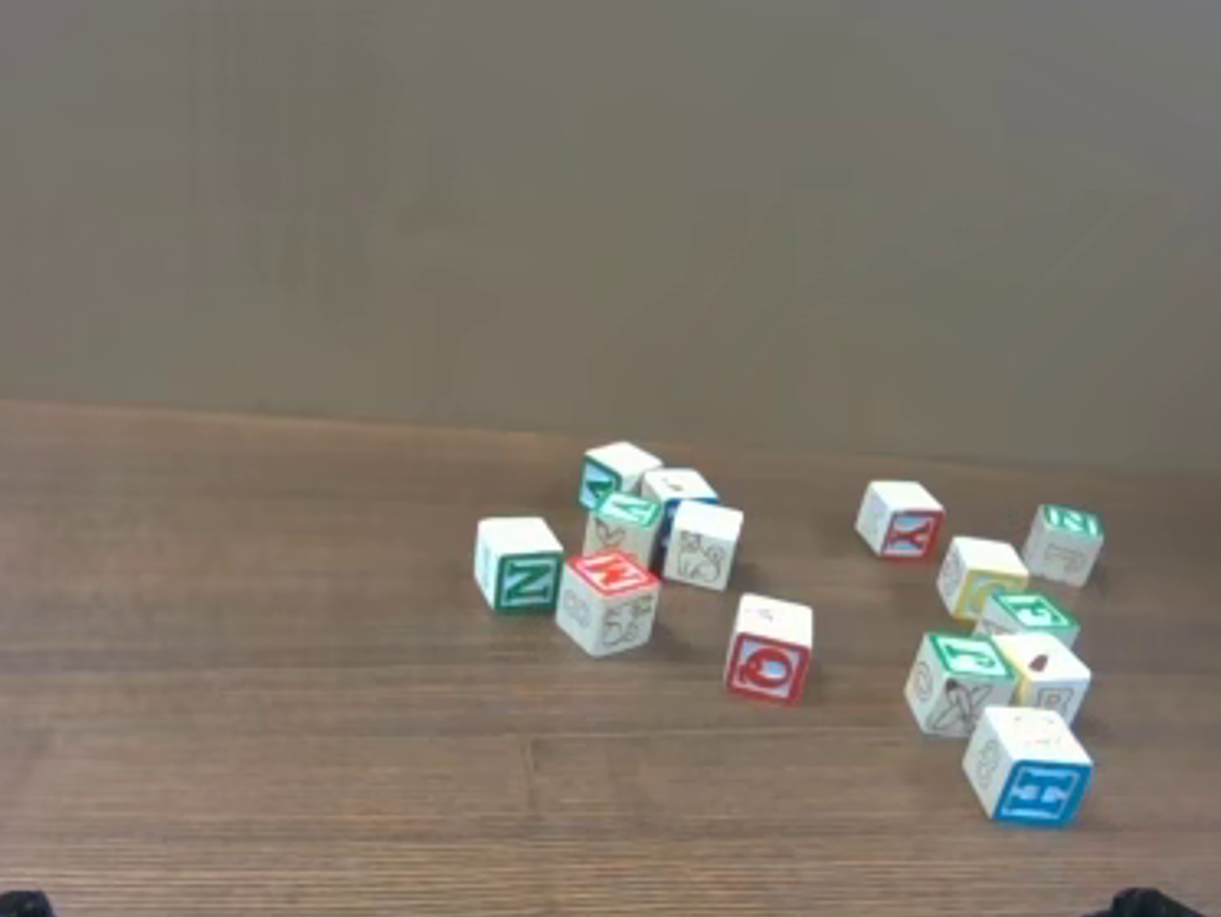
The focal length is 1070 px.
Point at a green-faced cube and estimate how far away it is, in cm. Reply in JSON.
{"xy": [515, 542], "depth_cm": 44.9}
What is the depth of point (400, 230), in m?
0.559
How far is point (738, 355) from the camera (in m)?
0.626
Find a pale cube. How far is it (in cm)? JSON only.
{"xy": [1026, 761], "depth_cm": 36.8}
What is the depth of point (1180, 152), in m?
0.601
